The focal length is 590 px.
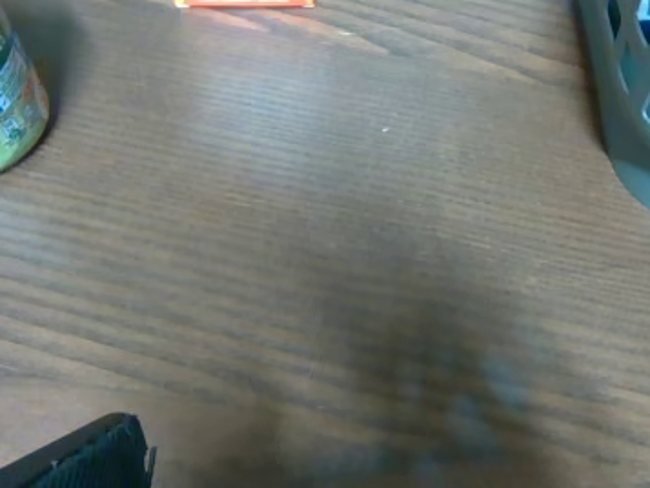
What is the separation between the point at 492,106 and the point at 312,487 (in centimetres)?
18.4

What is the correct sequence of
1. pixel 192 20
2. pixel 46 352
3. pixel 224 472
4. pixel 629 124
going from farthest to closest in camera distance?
pixel 192 20 → pixel 629 124 → pixel 46 352 → pixel 224 472

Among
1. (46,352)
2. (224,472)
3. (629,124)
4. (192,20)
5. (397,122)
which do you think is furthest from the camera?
(192,20)

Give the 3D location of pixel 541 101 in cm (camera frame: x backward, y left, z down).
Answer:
(-27.3, -10.5, -7.0)

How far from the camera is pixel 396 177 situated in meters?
0.25

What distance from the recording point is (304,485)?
0.605 feet

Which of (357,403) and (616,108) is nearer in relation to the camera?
(357,403)

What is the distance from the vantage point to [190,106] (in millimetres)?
269

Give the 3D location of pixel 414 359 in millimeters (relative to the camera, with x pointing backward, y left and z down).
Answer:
(-205, -31, 40)

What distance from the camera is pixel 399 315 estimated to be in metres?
0.21

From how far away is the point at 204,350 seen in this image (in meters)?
0.21

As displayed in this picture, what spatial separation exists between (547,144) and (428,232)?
7.7 cm

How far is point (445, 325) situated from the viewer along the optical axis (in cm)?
21.1

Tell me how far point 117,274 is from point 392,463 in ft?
0.38

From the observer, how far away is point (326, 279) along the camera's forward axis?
222 mm

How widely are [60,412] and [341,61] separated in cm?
18.7

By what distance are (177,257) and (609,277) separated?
0.17m

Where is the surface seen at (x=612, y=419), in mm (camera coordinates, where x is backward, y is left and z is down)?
(-191, -99, 61)

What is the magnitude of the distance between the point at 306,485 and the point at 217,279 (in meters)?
0.08

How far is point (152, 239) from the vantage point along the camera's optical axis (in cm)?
23.3

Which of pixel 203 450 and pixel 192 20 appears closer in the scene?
pixel 203 450

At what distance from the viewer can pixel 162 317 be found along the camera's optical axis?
21.5 cm

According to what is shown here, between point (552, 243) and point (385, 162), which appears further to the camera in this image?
point (385, 162)
